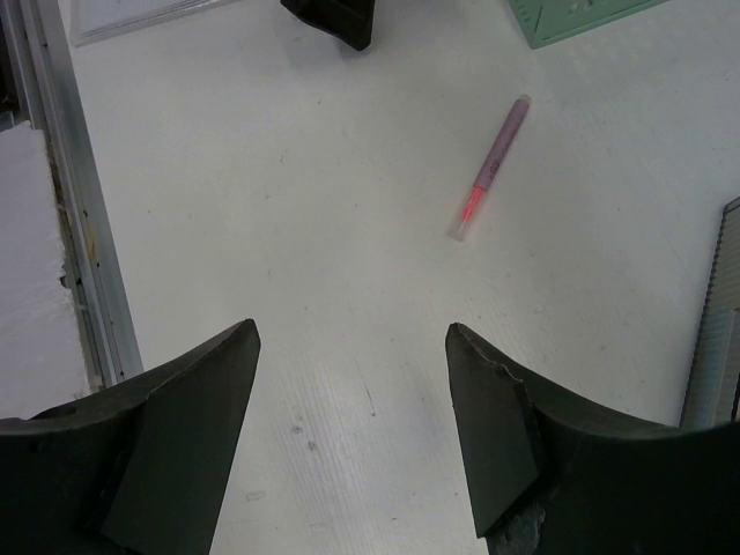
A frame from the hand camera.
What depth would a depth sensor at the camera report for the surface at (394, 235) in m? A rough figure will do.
about 0.33 m
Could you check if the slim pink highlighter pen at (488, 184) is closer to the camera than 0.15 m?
no
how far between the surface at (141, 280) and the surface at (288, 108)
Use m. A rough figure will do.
about 0.18 m
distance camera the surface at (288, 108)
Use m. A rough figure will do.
about 0.37 m
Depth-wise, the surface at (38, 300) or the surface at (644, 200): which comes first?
the surface at (644, 200)
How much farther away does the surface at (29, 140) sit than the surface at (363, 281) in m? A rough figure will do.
about 0.08 m
